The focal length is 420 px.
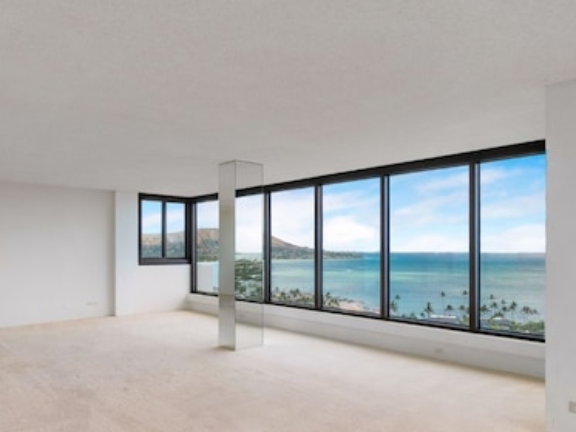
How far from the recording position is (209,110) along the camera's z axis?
12.0 feet

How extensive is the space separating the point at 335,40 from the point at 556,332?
103 inches

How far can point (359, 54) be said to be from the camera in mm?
2776

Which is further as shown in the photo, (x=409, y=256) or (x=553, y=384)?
(x=409, y=256)

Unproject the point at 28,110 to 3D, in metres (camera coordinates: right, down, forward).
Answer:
(-2.24, -0.92, 3.37)

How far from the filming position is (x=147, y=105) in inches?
135

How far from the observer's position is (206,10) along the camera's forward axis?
2125mm

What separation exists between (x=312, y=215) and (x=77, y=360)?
438 centimetres

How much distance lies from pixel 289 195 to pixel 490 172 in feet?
10.3

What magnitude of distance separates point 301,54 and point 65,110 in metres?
2.10

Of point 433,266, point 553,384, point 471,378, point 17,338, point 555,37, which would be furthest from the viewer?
point 433,266

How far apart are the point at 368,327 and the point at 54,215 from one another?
231 inches

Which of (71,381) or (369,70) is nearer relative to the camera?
(369,70)

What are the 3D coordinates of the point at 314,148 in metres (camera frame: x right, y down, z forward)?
(0.26, -0.79, 5.26)

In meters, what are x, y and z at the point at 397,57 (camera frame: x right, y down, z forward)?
(0.64, -0.97, 2.86)

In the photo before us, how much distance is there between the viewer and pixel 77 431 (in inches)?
112

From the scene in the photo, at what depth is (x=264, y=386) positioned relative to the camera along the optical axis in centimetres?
417

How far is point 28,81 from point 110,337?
4.47 m

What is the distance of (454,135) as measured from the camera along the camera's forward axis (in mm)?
4813

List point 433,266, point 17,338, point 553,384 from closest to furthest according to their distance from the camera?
point 553,384
point 17,338
point 433,266

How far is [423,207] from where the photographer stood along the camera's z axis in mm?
7332

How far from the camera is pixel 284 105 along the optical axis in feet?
12.0

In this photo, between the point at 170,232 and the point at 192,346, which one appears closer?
the point at 192,346
